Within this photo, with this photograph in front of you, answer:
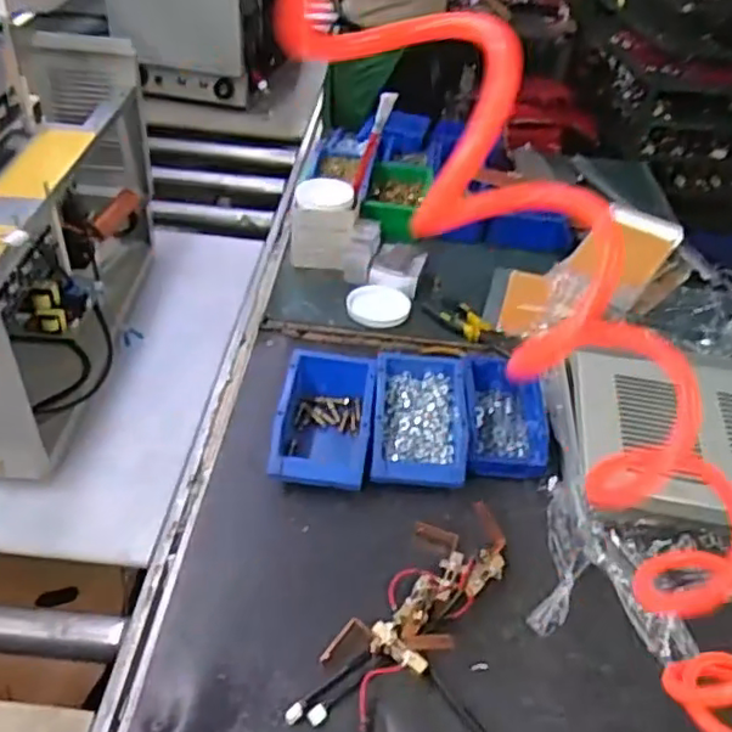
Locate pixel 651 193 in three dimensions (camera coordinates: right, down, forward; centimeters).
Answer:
(59.5, -35.9, 149.0)

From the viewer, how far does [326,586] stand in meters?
0.777

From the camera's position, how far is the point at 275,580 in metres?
0.773

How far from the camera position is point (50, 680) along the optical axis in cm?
88.8

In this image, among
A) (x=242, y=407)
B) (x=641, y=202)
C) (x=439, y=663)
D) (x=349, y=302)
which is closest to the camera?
(x=439, y=663)

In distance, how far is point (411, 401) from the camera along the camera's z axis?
93.9cm

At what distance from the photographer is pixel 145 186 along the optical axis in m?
1.160

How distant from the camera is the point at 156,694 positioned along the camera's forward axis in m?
0.670

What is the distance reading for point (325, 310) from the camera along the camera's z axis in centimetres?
110.7

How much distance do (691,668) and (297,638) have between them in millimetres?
414

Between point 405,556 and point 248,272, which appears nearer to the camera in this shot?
point 405,556

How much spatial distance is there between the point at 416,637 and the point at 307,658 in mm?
112

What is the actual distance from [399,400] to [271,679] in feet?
1.249

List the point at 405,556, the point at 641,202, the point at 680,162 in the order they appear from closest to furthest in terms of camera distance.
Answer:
the point at 405,556 < the point at 641,202 < the point at 680,162

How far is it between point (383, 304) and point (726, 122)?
197.5 cm

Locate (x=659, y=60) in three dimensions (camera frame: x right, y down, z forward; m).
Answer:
(0.964, -1.004, 2.343)

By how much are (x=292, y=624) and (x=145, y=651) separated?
14.6 cm

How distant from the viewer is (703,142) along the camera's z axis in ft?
8.230

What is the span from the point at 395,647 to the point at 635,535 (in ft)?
1.006

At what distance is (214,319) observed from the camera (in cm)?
109.1

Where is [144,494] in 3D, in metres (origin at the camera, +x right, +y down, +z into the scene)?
(-0.263, 0.152, 0.847)

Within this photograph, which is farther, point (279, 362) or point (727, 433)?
point (279, 362)

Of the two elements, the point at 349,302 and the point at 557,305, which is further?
the point at 349,302
